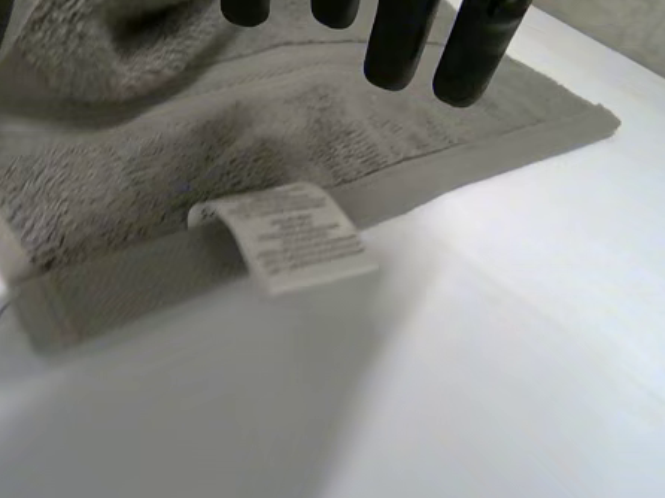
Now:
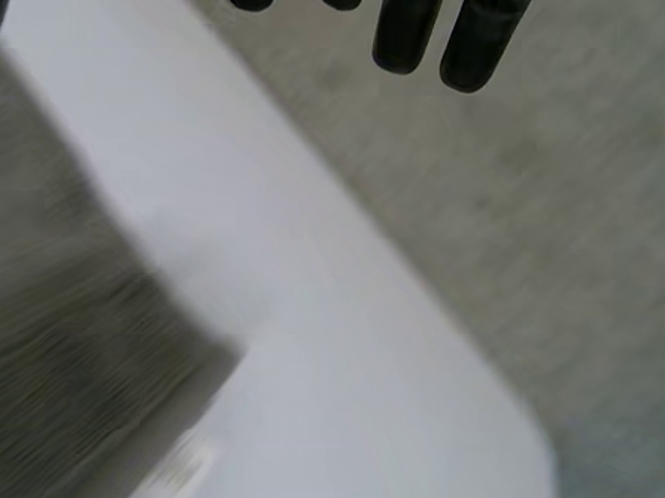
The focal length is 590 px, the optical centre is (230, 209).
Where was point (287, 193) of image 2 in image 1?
[599, 74]
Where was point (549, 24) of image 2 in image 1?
out of view
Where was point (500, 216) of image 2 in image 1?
out of view
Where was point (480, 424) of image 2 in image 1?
out of view
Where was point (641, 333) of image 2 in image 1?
out of view
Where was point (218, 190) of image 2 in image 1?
[554, 79]
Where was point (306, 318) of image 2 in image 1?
out of view
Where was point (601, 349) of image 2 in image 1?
out of view
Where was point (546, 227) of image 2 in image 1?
out of view
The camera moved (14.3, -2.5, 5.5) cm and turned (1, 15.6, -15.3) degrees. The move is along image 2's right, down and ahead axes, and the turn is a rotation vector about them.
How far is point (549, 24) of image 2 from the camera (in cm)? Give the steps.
Match in image 1: out of view, so can't triangulate
Estimated depth ≈ 53.4 cm
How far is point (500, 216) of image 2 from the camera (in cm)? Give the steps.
Match in image 1: out of view, so can't triangulate
Estimated depth ≈ 58.8 cm
